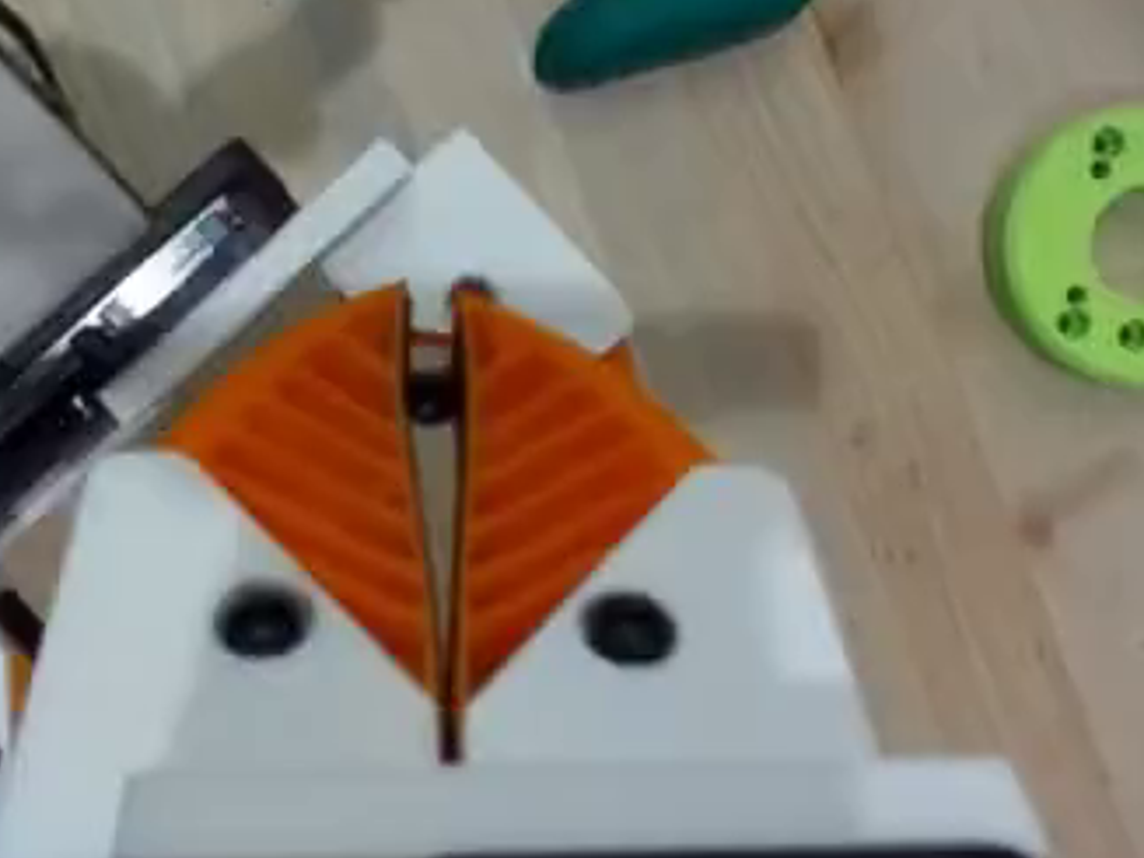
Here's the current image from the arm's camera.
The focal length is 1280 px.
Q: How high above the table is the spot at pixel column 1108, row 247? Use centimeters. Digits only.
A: 0.0
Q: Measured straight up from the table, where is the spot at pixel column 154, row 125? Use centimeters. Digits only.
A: 0.0
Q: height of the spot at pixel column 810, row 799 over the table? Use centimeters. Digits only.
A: 34.0
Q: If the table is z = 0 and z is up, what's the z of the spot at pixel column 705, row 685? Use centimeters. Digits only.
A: 33.1
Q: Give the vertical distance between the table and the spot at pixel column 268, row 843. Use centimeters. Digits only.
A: 34.3
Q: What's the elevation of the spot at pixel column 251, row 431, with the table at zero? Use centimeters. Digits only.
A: 30.5
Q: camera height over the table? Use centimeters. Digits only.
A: 42.0
